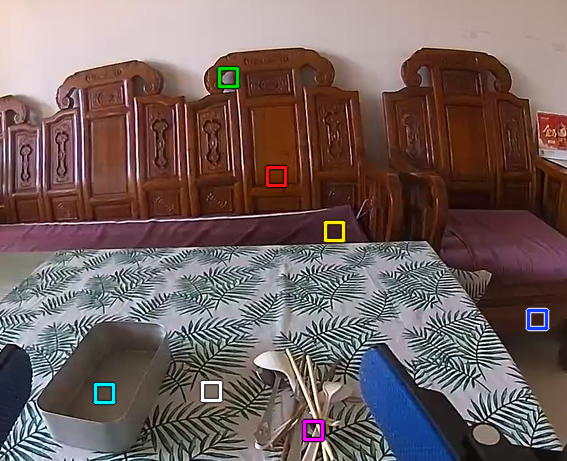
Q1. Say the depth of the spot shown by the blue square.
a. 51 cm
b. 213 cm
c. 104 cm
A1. c.

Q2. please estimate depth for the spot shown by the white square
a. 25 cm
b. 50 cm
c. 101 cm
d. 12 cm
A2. b.

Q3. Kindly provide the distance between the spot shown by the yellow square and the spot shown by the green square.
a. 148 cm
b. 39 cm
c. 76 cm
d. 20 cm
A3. c.

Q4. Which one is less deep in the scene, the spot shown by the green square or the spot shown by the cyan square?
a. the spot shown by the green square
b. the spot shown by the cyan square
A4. b.

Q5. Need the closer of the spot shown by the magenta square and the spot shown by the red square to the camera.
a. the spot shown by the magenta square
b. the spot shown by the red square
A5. a.

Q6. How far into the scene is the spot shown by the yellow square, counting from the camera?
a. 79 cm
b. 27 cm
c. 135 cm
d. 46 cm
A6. c.

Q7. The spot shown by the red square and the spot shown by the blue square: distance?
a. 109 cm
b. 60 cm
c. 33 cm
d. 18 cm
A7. a.

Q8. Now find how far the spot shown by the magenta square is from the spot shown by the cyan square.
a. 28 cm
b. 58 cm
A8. a.

